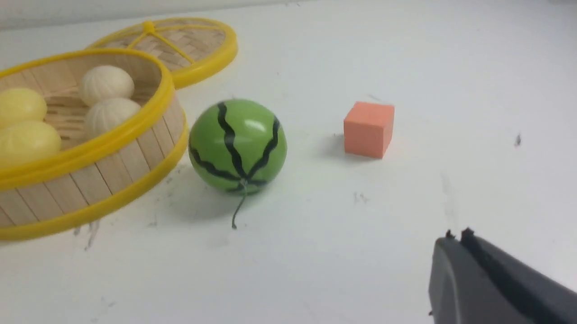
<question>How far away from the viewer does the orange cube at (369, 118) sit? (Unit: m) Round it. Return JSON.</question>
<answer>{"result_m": 0.33}</answer>
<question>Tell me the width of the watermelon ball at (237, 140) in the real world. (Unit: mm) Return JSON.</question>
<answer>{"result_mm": 71}</answer>
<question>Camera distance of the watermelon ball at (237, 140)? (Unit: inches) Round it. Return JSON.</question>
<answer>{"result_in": 11}</answer>
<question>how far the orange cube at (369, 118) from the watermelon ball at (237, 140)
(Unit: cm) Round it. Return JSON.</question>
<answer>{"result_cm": 12}</answer>
